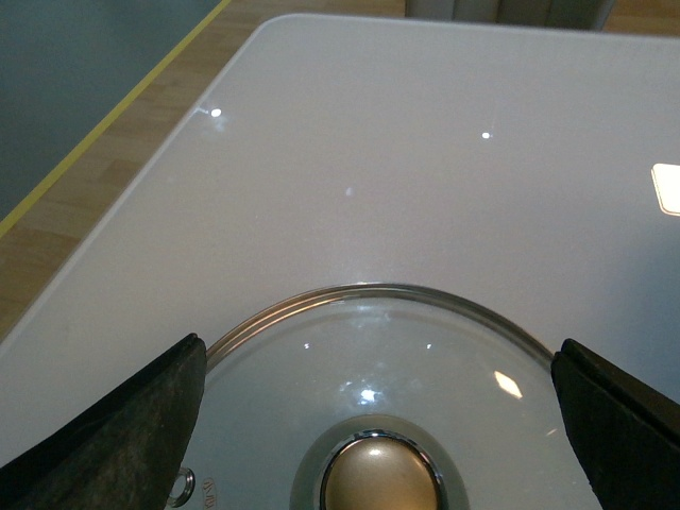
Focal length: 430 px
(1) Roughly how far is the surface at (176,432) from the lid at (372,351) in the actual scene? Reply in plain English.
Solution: The straight-line distance between the surface at (176,432) and the lid at (372,351) is 0.166 m.
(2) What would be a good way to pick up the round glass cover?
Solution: Grip it by the knob in the middle and lift gently, since glass can break.
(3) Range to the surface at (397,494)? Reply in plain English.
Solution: From the lens, the surface at (397,494) is about 0.124 m away.
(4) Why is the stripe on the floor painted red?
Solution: It isn't red; the stripe is yellow.
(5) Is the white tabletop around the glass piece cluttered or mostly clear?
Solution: The visible part of the white tabletop is mostly clear, with just some light reflections on it.
